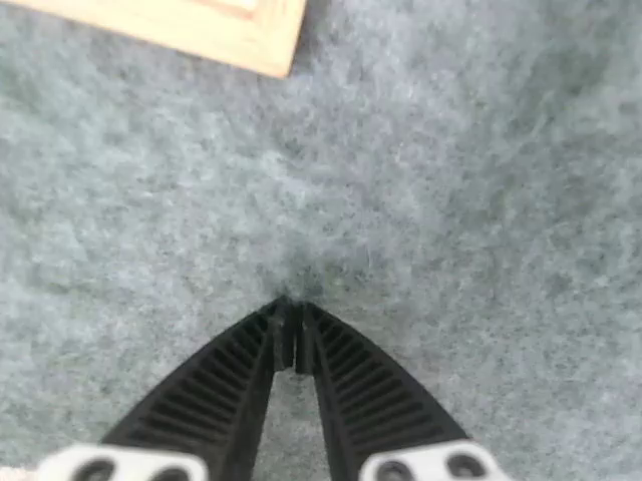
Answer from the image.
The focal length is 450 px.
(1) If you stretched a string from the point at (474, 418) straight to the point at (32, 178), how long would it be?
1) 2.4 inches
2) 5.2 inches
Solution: 2) 5.2 inches
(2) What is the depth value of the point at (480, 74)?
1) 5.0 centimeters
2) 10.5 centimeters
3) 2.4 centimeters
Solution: 2) 10.5 centimeters
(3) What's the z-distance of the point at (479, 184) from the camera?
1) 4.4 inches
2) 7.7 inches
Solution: 1) 4.4 inches
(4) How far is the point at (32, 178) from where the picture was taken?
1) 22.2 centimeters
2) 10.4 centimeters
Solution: 2) 10.4 centimeters
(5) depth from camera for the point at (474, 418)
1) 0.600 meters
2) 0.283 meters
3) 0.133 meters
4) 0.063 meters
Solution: 3) 0.133 meters
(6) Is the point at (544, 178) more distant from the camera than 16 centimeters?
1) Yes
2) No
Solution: 2) No
